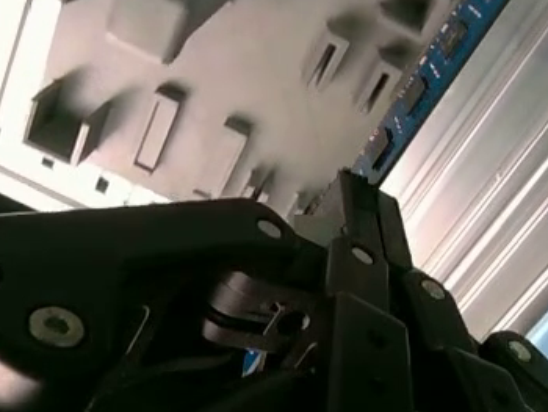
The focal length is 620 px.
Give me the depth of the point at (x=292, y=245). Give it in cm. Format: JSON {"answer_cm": 11.6}
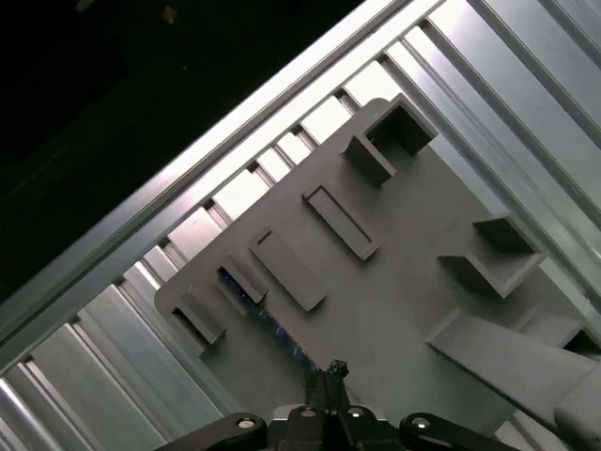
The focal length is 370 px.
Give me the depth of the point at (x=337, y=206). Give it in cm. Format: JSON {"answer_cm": 23.6}
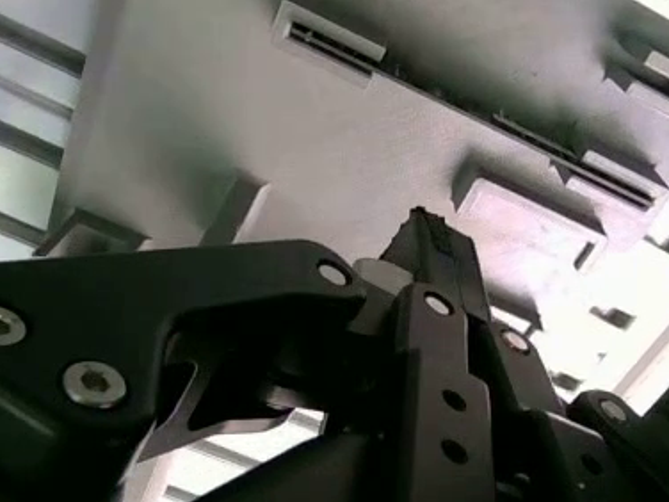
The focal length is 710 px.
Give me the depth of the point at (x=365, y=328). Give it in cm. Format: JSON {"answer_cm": 11.8}
